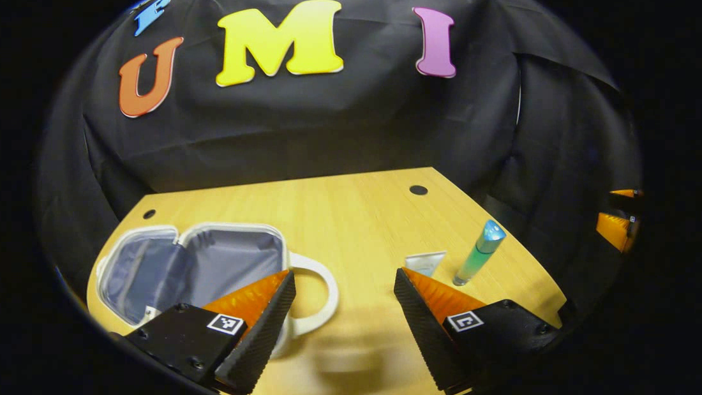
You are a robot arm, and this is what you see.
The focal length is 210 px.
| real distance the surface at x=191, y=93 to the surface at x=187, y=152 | 198 millimetres. |
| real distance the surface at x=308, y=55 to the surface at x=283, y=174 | 377 millimetres. |
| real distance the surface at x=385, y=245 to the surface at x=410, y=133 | 381 millimetres. |
